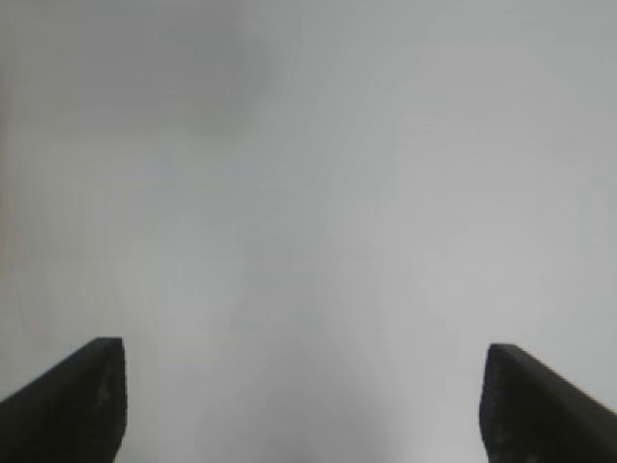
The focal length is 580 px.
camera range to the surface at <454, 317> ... 30.7 cm
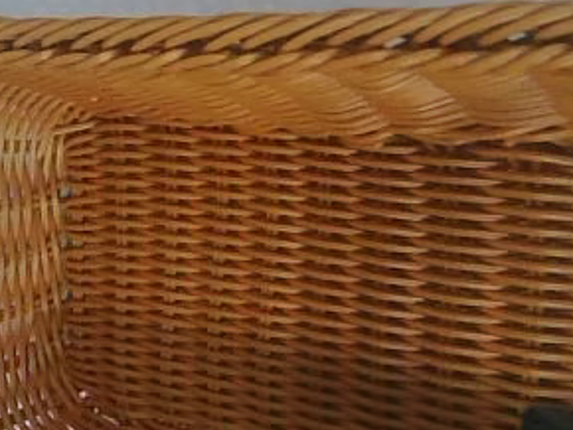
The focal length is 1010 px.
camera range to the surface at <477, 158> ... 31.5 cm
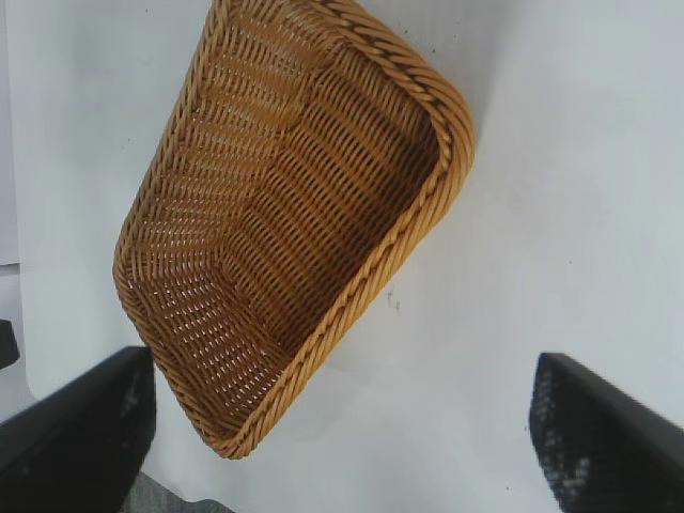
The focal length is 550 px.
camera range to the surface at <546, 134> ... 29.2 cm
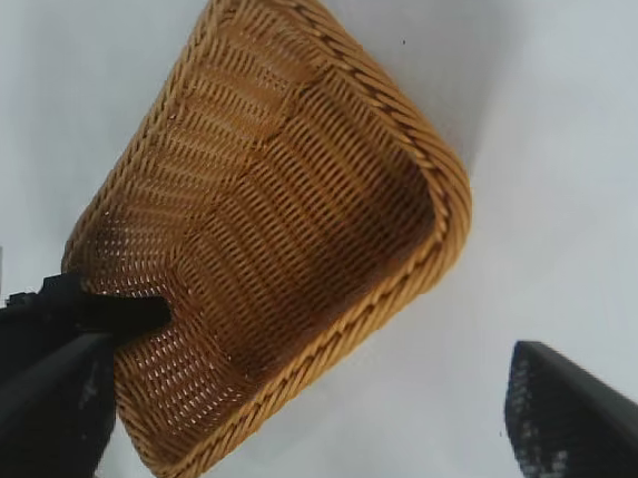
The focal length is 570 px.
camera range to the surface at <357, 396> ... 35.7 cm
